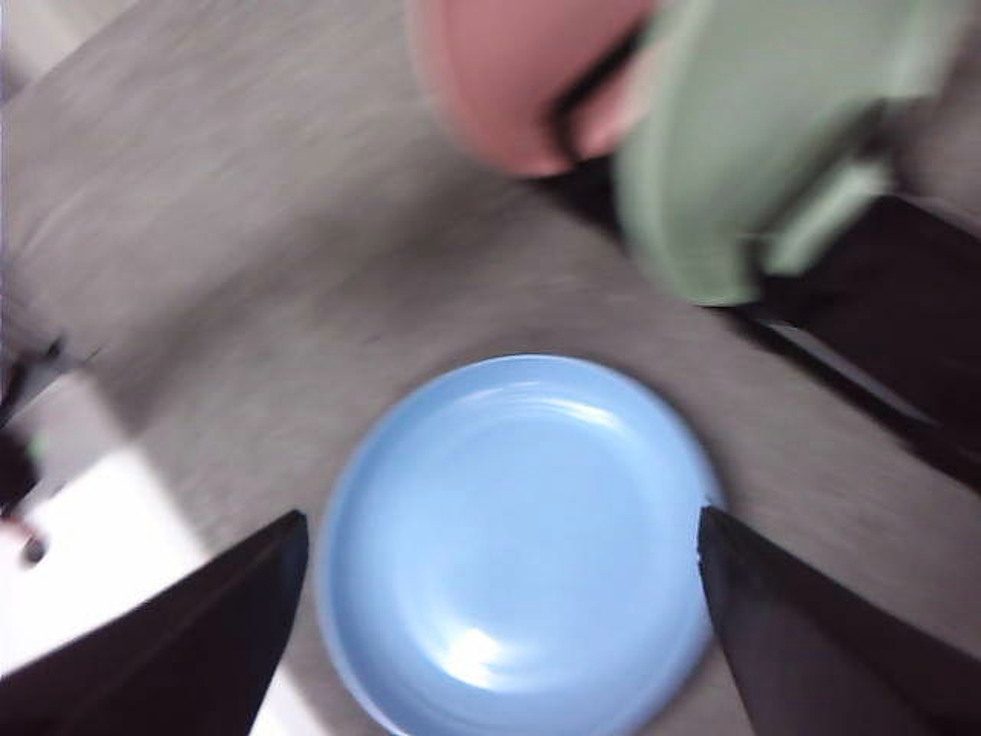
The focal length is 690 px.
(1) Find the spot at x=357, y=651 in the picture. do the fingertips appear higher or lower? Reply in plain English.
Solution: The fingertips are higher in the picture.
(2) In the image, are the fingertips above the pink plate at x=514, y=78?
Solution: No.
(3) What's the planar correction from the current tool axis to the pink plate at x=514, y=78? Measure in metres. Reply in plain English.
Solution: The sideways and vertical offset from the gripper's axis to the pink plate at x=514, y=78 is 0.006m to the right and 0.082m up.
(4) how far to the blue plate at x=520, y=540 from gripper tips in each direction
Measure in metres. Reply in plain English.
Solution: Roughly 0.008m to the right, 0.140m down and 0.193m forward.
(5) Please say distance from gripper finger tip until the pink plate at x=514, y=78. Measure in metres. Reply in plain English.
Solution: About 0.341m.
